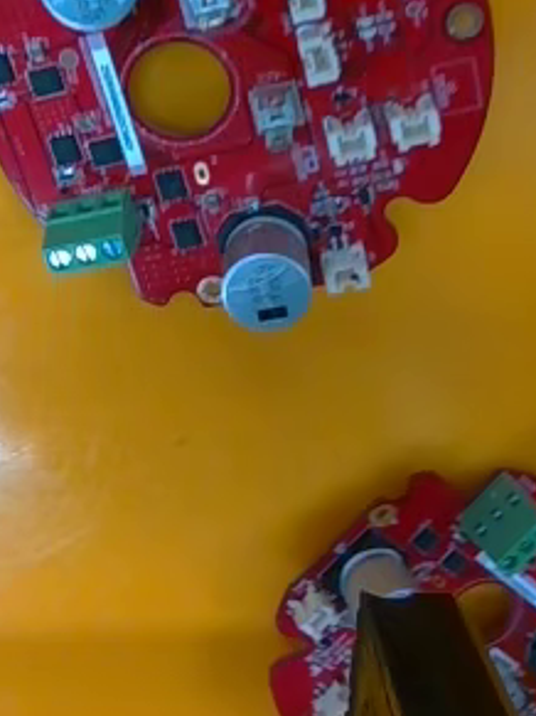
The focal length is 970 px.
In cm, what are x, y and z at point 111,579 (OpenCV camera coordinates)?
(-3.8, 5.2, 24.1)

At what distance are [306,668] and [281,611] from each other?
0.056 ft

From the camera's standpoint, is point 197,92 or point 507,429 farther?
point 507,429

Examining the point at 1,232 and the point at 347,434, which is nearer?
the point at 1,232

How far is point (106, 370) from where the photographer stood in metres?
0.207

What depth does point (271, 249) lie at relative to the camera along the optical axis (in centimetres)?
16.9

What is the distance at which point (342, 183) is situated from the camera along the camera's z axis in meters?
0.177

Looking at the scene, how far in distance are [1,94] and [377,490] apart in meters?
0.127

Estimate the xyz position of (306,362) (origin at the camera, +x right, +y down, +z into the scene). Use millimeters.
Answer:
(8, 0, 214)

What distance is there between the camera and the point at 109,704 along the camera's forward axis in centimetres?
26.6

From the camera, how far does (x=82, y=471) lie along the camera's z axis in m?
0.221

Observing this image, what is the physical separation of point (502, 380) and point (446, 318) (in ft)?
0.073

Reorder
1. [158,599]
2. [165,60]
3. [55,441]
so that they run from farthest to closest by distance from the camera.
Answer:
[158,599] > [55,441] > [165,60]

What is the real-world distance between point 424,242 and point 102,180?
6.8cm

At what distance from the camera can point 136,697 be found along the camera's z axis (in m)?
0.266

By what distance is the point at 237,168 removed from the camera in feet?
0.576

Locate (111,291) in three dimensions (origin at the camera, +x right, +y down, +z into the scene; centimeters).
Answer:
(-3.2, -1.3, 19.6)

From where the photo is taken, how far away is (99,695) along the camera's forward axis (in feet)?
0.865

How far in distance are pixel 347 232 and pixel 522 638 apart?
0.424 ft

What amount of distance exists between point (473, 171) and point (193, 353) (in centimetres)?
6.8

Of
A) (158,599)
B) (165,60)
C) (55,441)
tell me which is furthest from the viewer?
(158,599)

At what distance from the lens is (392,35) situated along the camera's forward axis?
0.160 m
